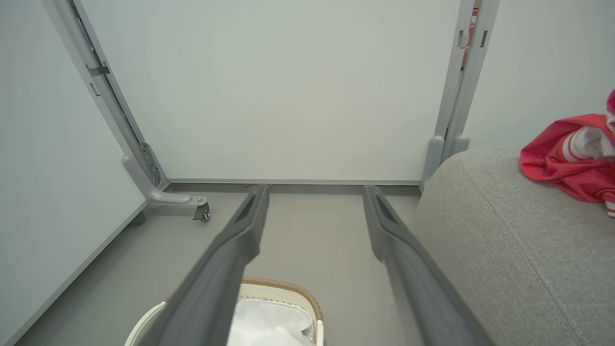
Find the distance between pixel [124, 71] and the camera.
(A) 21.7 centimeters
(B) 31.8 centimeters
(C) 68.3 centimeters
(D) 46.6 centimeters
(C) 68.3 centimeters
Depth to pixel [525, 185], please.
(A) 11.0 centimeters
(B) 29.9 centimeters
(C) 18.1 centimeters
(B) 29.9 centimeters
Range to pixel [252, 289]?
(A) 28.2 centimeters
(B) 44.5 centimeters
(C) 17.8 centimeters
(B) 44.5 centimeters
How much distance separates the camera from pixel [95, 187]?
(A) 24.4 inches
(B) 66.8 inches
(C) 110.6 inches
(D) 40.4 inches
(A) 24.4 inches
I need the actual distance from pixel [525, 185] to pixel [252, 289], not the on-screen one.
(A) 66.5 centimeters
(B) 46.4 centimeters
(B) 46.4 centimeters
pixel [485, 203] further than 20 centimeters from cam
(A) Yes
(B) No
(A) Yes
